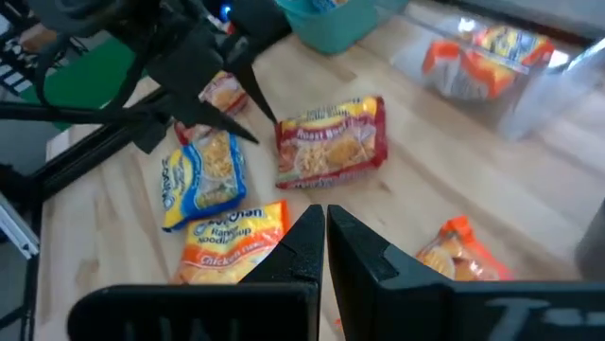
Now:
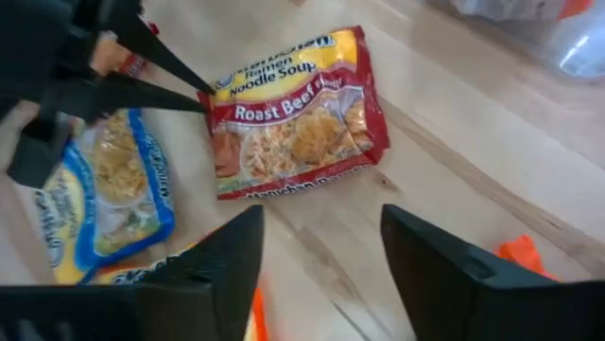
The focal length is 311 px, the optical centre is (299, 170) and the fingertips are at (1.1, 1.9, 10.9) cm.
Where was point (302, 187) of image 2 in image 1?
[330, 181]
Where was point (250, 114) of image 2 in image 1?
[306, 135]
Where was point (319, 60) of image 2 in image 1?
[353, 110]
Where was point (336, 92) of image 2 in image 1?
[359, 127]
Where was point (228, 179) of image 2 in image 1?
[285, 173]
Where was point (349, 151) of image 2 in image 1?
[361, 158]
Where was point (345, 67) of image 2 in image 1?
[367, 115]
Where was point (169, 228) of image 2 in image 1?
[242, 197]
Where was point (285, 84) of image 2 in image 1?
[330, 121]
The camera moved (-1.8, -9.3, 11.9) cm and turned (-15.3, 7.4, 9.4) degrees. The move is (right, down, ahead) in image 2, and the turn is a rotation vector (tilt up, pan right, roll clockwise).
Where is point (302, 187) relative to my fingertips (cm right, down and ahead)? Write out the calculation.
Same point in image 1: (330, 181)
Lens distortion: small
With the camera's turn undone = (330, 181) rotated by (15.3, -7.4, -9.4) degrees = (284, 95)
Shift in y = 95 - 187 = -92 px
Pixels from centre = 95 - 170 = -75 px
Depth = (focal length * move down - pixels from centre * move ahead) / shift = (311 * (-9.3) - (-75) * 11.9) / (-92) = (-2892.3 - (-892.5)) / (-92) = -1999.8 / (-92) = 21.7 cm
Right of the camera = (x - centre x) * depth / focal length = (302 - 299) * 21.7 / 311 = 0.2 cm
Down from the camera = (y - centre y) * depth / focal length = (187 - 170) * 21.7 / 311 = 1.2 cm
Offset = (right, down, depth) - fingertips = (0.2, 1.2, 21.7) - (1.1, 1.9, 10.9) = (-0.9, -0.7, 10.8) cm
Would the fingertips close on that exact spot? no
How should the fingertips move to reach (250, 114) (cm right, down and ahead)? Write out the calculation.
Same point in image 1: (306, 135)
Lens distortion: small
With the camera's turn undone = (306, 135) rotated by (15.3, -7.4, -9.4) degrees = (251, 49)
Shift in y = 49 - 114 = -65 px
Pixels from centre = 49 - 170 = -121 px
Depth = (focal length * move down - pixels from centre * move ahead) / shift = (311 * (-9.3) - (-121) * 11.9) / (-65) = (-2892.3 - (-1439.9)) / (-65) = -1452.4 / (-65) = 22.3 cm
Right of the camera = (x - centre x) * depth / focal length = (250 - 299) * 22.3 / 311 = -3.5 cm
Down from the camera = (y - centre y) * depth / focal length = (114 - 170) * 22.3 / 311 = -4.0 cm
Offset = (right, down, depth) - fingertips = (-3.5, -4.0, 22.3) - (1.1, 1.9, 10.9) = (-4.6, -5.9, 11.4) cm
Would the fingertips close on that exact spot? no
